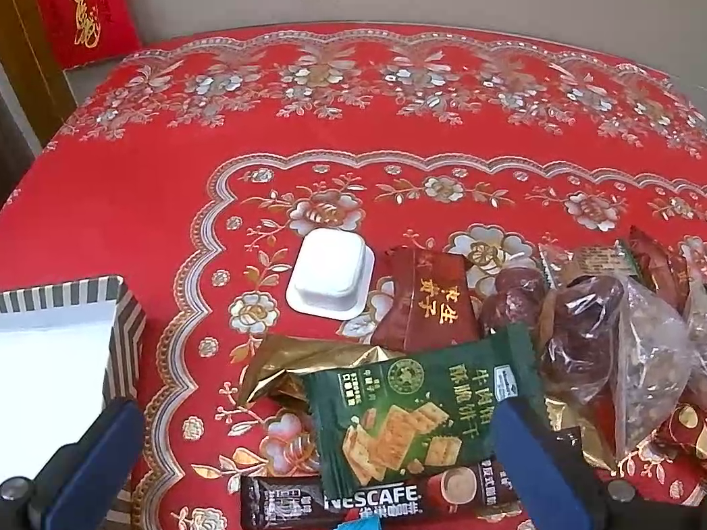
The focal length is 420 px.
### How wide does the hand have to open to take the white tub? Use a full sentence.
In reality, the white tub is 0.041 m wide.

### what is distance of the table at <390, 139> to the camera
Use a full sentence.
From the viewpoint of this photo, the table is 0.309 m away.

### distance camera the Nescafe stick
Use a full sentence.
Measured from the camera, the Nescafe stick is 0.147 m away.

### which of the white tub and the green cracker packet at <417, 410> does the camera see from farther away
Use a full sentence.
Between the white tub and the green cracker packet at <417, 410>, the more distant from the lens is the white tub.

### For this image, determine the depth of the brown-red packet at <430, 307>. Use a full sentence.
Measured from the camera, the brown-red packet at <430, 307> is 0.190 m away.

